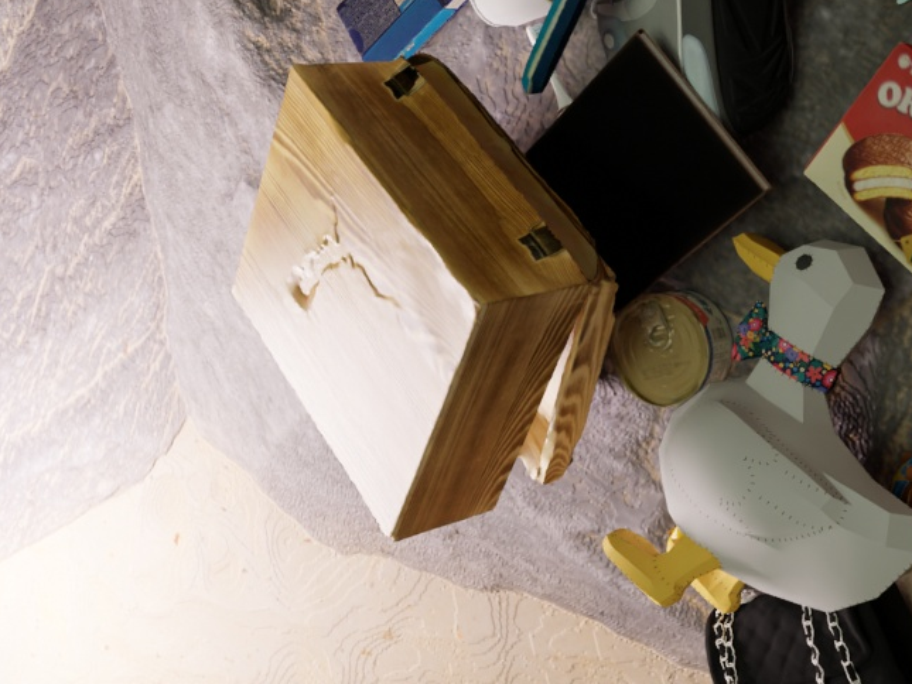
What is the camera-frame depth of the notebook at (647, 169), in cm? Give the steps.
Opposite edges: (574, 96), (697, 250)
Physical size parallel to the image plane ≈ 14.5 cm
Apparent size = √((697 - 574)² + (250 - 96)²) = 197 px
Focal length ≈ 1300 px
Depth = focal length × physical size / apparent size = 1300 × 14.5 / 197 = 95.7 cm
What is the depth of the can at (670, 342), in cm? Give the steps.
Opposite edges: (609, 349), (732, 349)
Physical size parallel to the image plane ≈ 9.3 cm
Apparent size = 732 - 609 = 123 px
Depth = focal length × physical size / apparent size = 1300 × 9.3 / 123 = 98.3 cm
